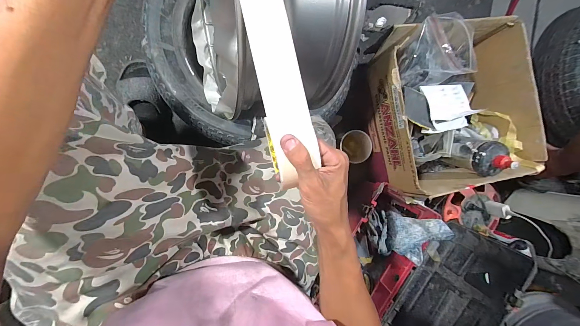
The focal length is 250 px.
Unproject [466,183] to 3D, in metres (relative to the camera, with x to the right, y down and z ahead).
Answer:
(0.407, 0.047, 0.566)

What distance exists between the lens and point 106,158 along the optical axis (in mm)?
285

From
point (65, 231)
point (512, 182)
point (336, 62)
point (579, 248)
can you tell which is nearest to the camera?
point (65, 231)

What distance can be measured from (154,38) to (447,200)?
901 millimetres

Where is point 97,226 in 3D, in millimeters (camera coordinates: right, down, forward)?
(-222, 74, 284)

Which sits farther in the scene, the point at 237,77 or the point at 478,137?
the point at 478,137

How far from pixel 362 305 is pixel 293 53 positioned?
33.3 centimetres

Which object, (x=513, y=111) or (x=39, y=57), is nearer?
(x=39, y=57)

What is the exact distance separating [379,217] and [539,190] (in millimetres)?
554

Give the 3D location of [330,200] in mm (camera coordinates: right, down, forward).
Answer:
(46, 43, 279)

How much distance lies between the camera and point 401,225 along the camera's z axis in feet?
2.225

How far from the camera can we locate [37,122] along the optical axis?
0.184 metres

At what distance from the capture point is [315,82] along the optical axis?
45.4 cm

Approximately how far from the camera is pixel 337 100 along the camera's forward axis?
2.031 feet

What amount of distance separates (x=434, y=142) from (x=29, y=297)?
79.5 centimetres

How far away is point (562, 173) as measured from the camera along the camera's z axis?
2.406 ft

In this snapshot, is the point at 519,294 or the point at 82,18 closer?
the point at 82,18

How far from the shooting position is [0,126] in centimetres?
16.4

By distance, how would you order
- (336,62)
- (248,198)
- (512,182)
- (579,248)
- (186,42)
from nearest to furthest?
(336,62), (248,198), (186,42), (579,248), (512,182)

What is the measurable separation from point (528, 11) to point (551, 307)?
0.875 m

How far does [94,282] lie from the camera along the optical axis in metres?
0.301

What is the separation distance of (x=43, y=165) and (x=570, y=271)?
126.3cm

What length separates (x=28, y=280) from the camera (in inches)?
10.80
